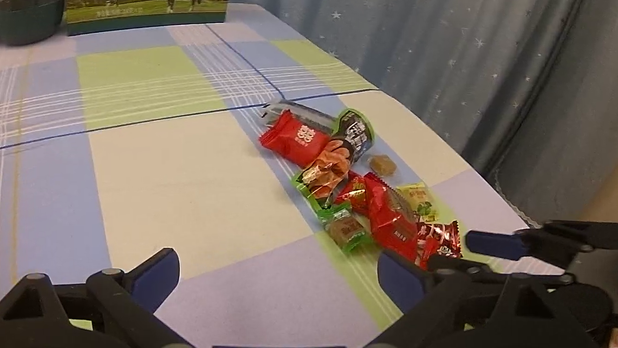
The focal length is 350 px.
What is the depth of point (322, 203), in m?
0.28
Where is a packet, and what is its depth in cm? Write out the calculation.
Pixel: (292, 139)
Edge pixels: (282, 156), (303, 124)
Span in the image = sqrt((303 - 282)**2 + (156 - 124)**2) = 38 px
True span ~ 3.5 cm
Depth = focal length * true span / span in the image = 350 * 3.5 / 38 = 32.2 cm
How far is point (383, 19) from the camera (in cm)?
86.4
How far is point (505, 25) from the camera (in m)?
0.84
